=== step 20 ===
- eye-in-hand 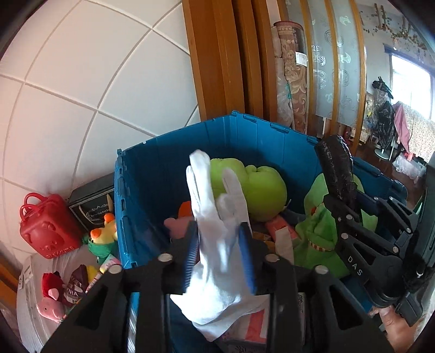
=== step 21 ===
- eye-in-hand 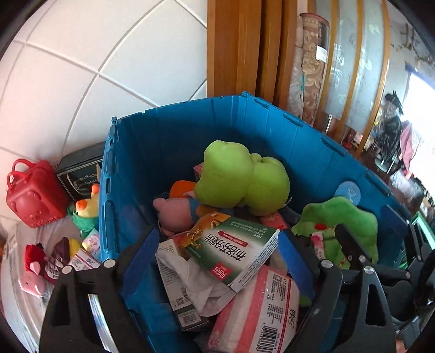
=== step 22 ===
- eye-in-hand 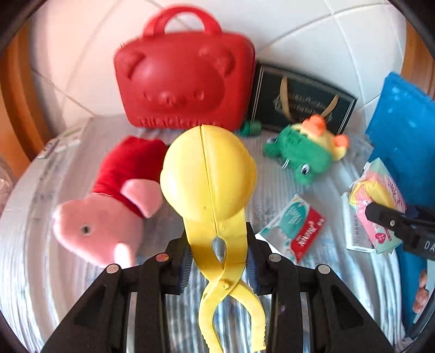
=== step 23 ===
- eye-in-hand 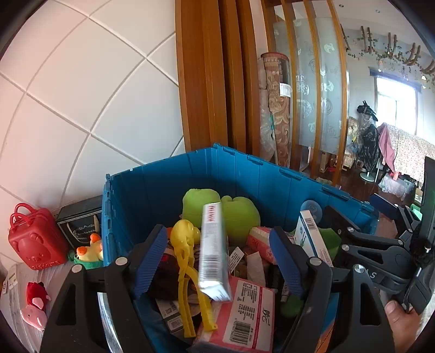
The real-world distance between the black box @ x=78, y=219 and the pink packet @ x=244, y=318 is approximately 24 inches.
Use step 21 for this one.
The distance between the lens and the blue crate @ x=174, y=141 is 18 inches.
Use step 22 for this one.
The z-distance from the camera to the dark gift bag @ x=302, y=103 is 13 inches.
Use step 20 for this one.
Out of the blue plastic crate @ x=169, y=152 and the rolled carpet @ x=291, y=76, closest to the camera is the blue plastic crate.
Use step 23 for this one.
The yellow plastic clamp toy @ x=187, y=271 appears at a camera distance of 8 inches.
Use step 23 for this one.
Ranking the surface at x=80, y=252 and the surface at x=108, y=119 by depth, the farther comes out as the surface at x=108, y=119.
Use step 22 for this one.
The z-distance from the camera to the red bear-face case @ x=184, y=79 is 10 inches.
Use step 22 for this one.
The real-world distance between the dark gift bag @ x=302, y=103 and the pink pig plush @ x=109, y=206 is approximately 16 inches.
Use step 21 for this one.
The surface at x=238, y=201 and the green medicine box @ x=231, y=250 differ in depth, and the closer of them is the green medicine box @ x=231, y=250.
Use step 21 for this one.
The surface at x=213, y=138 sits 20 inches from the camera.
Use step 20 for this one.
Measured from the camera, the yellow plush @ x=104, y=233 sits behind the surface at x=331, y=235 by 8 inches.
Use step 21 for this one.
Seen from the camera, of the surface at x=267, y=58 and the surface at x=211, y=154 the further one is the surface at x=267, y=58.
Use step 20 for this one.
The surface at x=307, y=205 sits 13 inches from the camera.
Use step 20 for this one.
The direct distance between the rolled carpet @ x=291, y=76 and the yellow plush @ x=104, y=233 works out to 49 inches.
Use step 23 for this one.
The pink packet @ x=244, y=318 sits 6 inches from the camera.
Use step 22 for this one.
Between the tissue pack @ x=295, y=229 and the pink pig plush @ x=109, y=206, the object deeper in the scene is the tissue pack.
